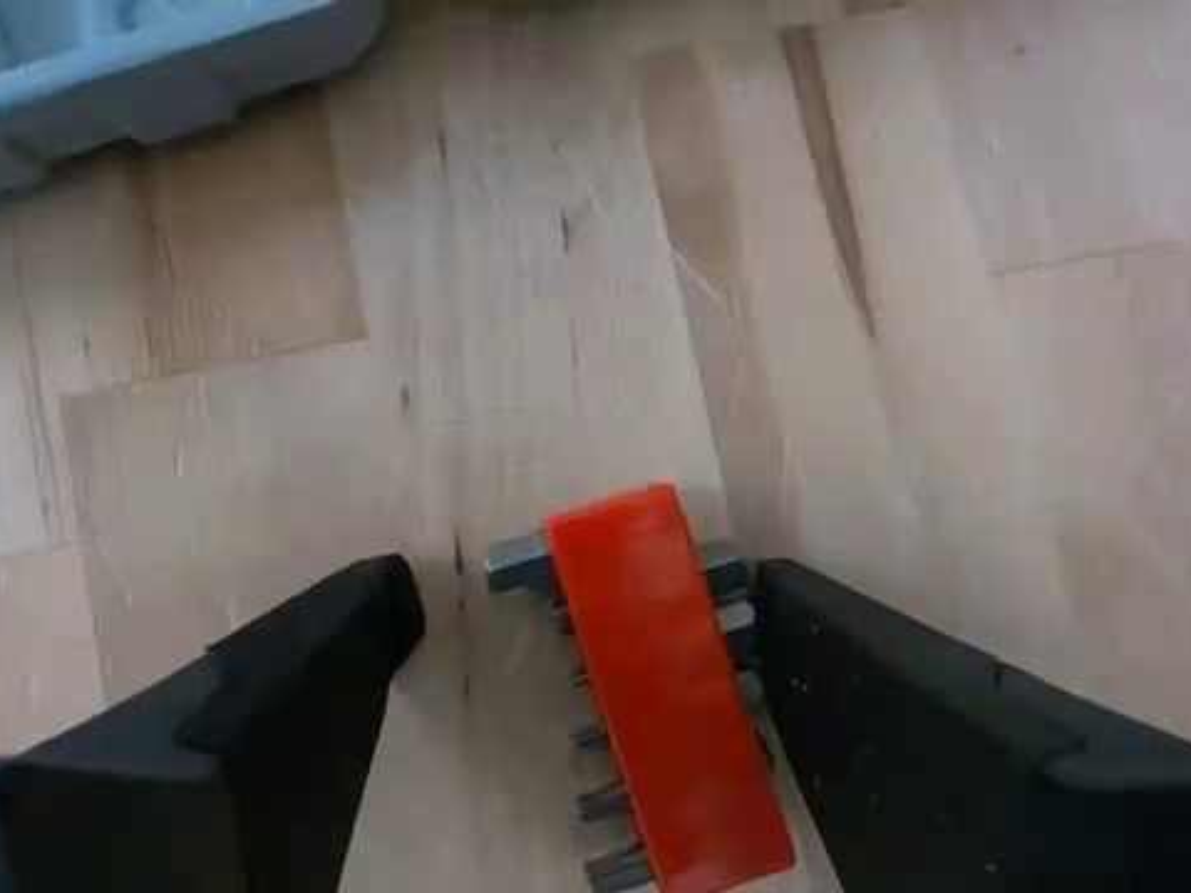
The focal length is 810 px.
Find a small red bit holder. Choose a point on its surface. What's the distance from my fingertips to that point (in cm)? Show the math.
Where the fingertips would meet: pixel (570, 594), depth ≈ 11.0 cm
Small red bit holder: pixel (661, 683), depth ≈ 9.0 cm
Ahead = object depth - fingertip depth = 9.0 - 11.0 = -2.0 cm
Right of the fingertips ≈ 0.8 cm
Down from the fingertips ≈ 0.7 cm
Total distance = √(ahead² + right² + down²) = √((-2.0)² + 0.8² + 0.7²) = 2.3 cm
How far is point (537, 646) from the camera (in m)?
0.10
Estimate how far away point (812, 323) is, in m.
0.11
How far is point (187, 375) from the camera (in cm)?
10.8
